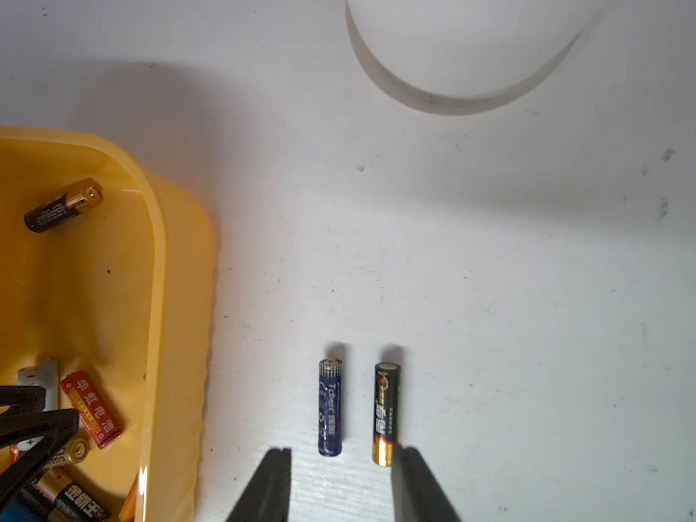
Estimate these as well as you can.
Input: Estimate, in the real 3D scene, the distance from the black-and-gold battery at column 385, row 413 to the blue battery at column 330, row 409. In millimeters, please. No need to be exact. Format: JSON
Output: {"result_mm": 30}
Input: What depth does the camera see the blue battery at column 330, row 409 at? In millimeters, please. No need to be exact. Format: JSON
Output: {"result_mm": 194}
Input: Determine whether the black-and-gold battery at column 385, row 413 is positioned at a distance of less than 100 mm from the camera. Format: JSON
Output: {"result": false}
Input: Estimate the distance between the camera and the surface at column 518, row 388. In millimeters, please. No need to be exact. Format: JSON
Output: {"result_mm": 192}
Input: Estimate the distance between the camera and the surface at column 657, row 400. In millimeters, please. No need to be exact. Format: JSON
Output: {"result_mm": 183}
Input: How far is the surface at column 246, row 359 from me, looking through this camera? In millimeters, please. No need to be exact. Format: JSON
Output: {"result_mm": 214}
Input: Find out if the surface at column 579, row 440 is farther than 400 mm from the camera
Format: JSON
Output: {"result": false}
